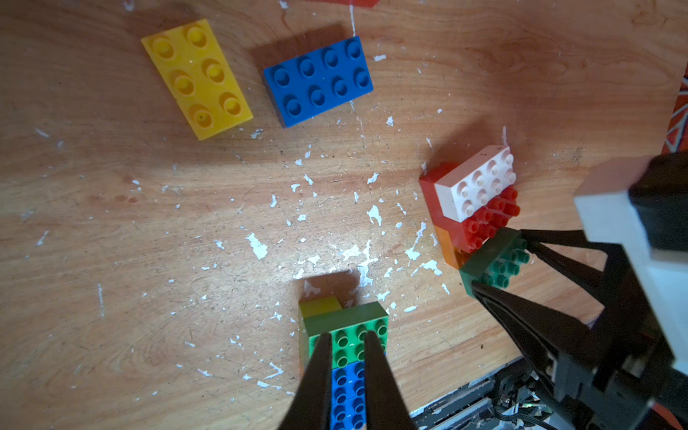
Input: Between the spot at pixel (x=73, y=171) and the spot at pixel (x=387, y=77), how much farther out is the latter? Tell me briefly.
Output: Something like 55 mm.
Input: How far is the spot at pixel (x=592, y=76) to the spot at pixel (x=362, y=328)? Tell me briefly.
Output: About 368 mm, straight-line.
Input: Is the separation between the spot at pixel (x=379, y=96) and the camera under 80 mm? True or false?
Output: False
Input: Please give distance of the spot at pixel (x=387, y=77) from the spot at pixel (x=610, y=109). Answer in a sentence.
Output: I get 331 mm.
